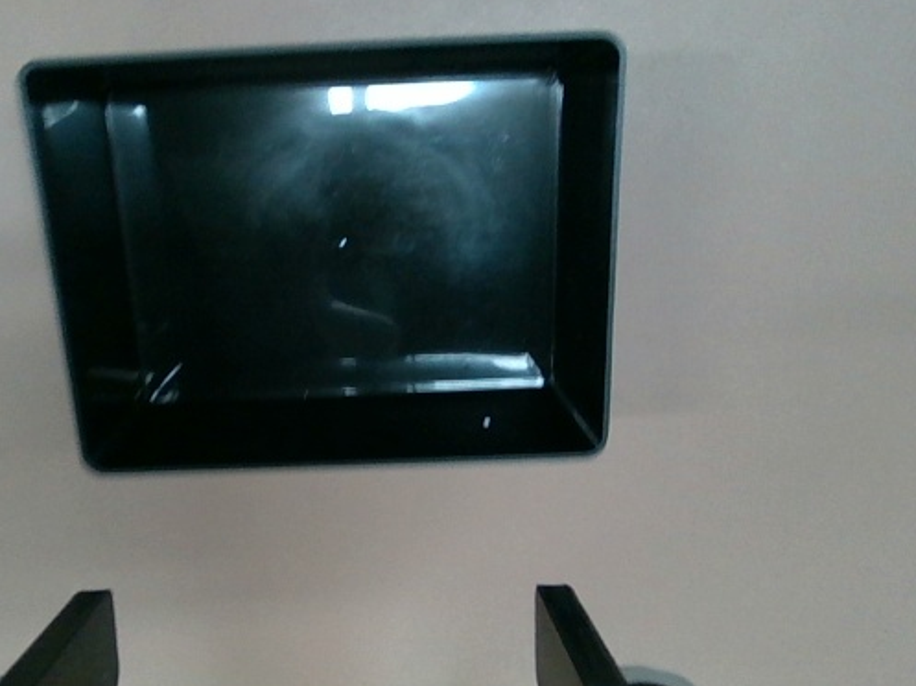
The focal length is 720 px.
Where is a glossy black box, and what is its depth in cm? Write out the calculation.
Location: (590, 246)
Opposite edges: (49, 264), (615, 244)
Span in pixels = sqrt((615 - 49)^2 + (264 - 244)^2) = 566 px
Real span: about 32.7 cm
Distance = focal length * real span / span in pixels = 720 * 32.7 / 566 = 41.6 cm
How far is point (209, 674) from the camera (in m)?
0.605
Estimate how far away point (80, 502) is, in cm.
56.3
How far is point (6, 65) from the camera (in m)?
0.472
